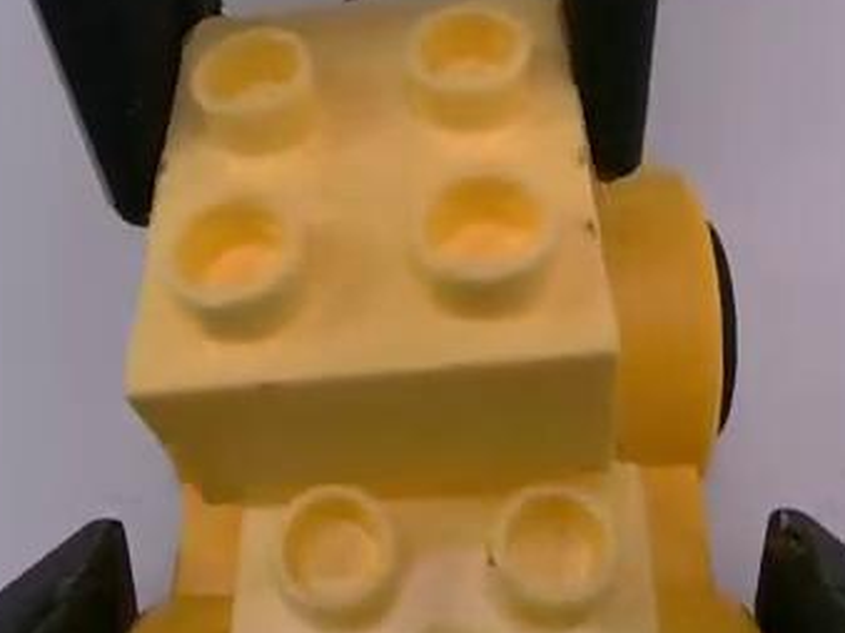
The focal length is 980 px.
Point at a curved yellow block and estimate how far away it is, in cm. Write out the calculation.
Pixel: (654, 223)
Opposite edges: (653, 170), (674, 463)
Size in pixels = sqrt((674 - 653)^2 + (463 - 170)^2) = 294 px
Actual size ≈ 3.0 cm
Depth = focal length * actual size / size in pixels = 980 * 3.0 / 294 = 10.0 cm
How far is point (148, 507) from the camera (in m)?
0.116
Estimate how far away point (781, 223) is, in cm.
13.7
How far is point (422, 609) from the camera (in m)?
0.071
